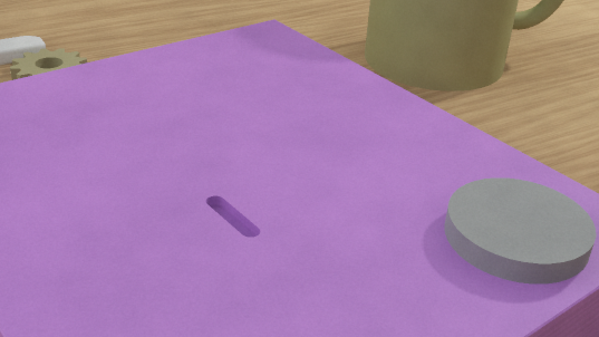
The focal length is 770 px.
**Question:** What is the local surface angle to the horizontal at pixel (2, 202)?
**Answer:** 0 degrees

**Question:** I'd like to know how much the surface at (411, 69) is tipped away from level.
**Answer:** 90 degrees

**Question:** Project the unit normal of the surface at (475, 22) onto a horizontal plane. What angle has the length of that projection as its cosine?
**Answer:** 0 degrees

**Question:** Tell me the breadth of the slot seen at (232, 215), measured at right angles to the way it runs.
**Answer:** 0.6 cm

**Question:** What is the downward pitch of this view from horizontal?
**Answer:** 32 degrees

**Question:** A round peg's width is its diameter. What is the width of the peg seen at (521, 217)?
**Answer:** 4.4 cm

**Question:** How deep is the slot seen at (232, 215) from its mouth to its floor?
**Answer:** 0.4 cm

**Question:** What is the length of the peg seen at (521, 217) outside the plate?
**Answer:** 0.7 cm

